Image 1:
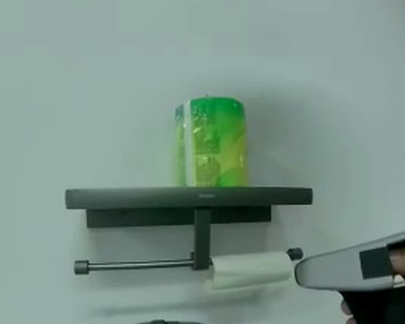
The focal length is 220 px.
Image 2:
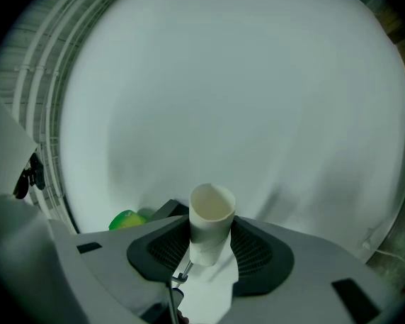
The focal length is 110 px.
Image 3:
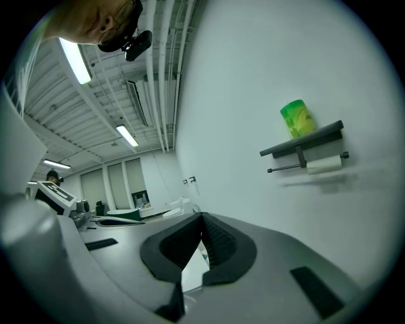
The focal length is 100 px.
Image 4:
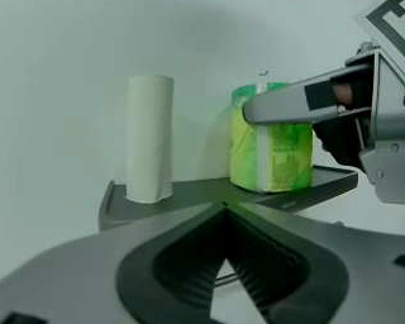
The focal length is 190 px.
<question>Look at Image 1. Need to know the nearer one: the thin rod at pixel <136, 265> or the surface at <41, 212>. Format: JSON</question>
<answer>{"value": "thin rod at pixel <136, 265>"}</answer>
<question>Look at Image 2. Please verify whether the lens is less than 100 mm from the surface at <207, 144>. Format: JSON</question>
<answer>{"value": false}</answer>
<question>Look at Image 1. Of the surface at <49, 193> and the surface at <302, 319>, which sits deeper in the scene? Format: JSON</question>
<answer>{"value": "surface at <302, 319>"}</answer>
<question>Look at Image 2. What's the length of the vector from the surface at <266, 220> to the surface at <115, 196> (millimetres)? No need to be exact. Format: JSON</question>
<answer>{"value_mm": 397}</answer>
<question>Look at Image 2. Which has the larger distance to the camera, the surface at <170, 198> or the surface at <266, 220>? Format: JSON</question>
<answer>{"value": "surface at <170, 198>"}</answer>
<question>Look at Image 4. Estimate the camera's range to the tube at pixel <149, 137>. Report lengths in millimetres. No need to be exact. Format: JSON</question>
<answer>{"value_mm": 146}</answer>
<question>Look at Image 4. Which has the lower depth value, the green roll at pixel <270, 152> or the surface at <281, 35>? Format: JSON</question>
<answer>{"value": "green roll at pixel <270, 152>"}</answer>
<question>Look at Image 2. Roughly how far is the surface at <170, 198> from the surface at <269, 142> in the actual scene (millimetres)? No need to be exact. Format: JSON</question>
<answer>{"value_mm": 207}</answer>
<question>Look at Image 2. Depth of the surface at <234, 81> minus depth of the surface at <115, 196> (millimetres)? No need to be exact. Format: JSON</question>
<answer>{"value_mm": -134}</answer>
